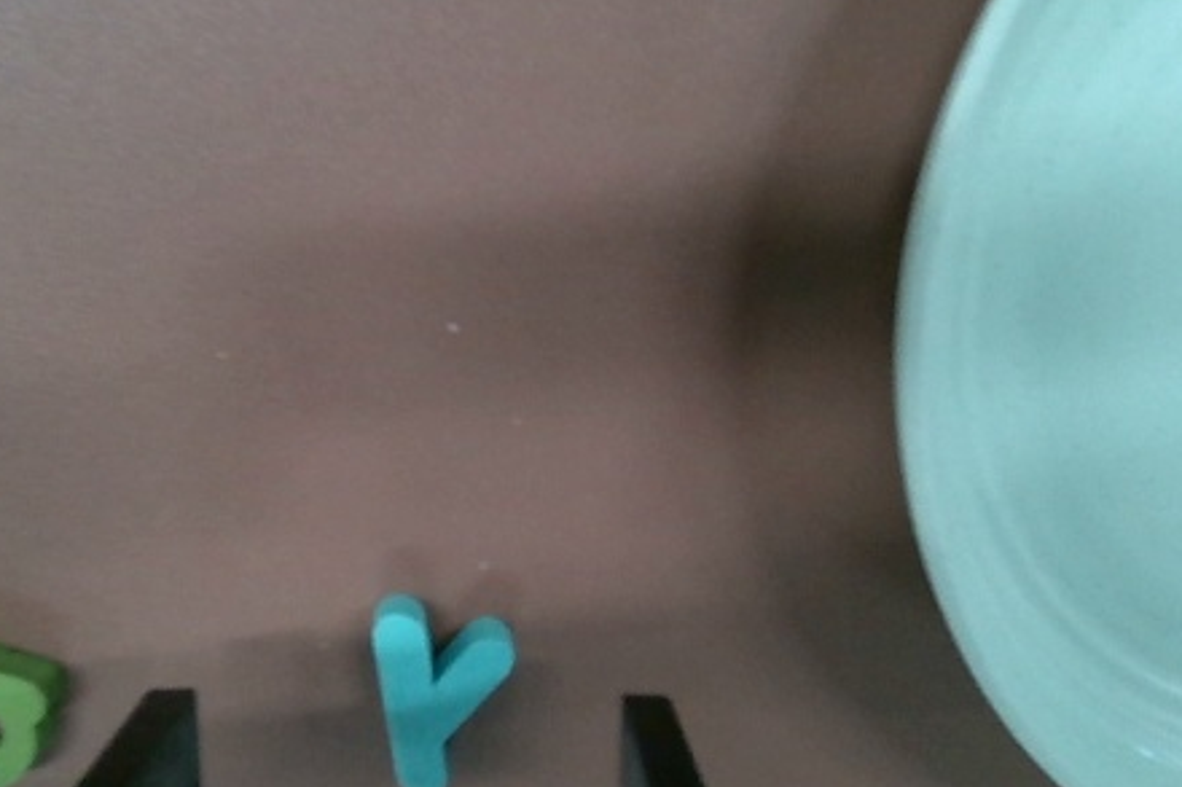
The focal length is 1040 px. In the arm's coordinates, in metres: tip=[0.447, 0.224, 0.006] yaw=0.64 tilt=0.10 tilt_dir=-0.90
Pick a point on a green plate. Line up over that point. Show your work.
Green plate: pixel (1118, 323)
Going straight down, the gripper lands at: (419, 714)
Offset right in the picture: about 0.109 m
Offset up in the picture: about 0.065 m
Picture right, in the arm's axes = (cos(yaw), sin(yaw)) = (cos(0.64), sin(0.64)) = (0.802, 0.597)
Picture up, in the arm's axes = (-sin(yaw), cos(yaw)) = (-0.597, 0.802)
Move = offset right * picture right + offset up * picture up = 0.109 * (0.802, 0.597) + 0.065 * (-0.597, 0.802) = (0.049, 0.117) m
New position = tip + move = (0.447, 0.224) + (0.049, 0.117) = (0.496, 0.341) m
Distance to move = sqrt(0.049^2 + 0.117^2) = 0.127 m
Lined up to begin with (within 0.02 m)? 0.127 >= 0.02, so no
